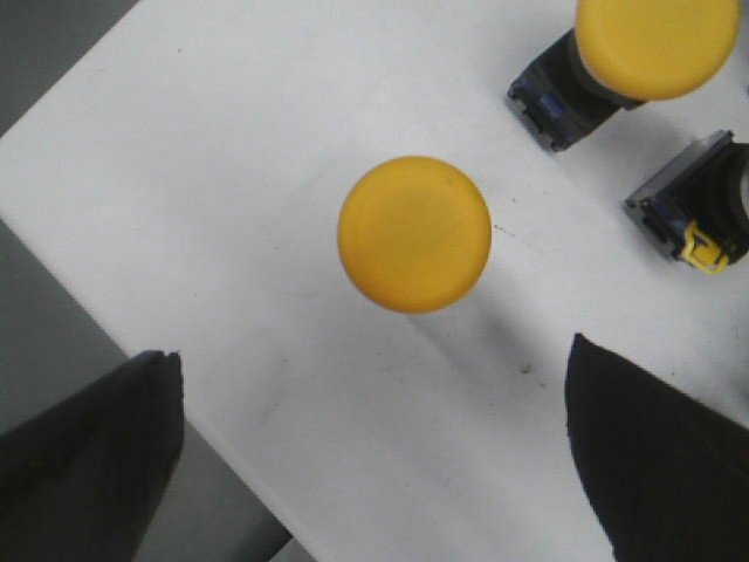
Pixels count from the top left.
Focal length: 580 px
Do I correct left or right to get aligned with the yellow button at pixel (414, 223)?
Right.
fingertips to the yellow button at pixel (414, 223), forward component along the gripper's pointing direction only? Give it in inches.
1.5 in.
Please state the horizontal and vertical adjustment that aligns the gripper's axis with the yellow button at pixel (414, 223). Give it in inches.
0.4 in right, 1.2 in up.
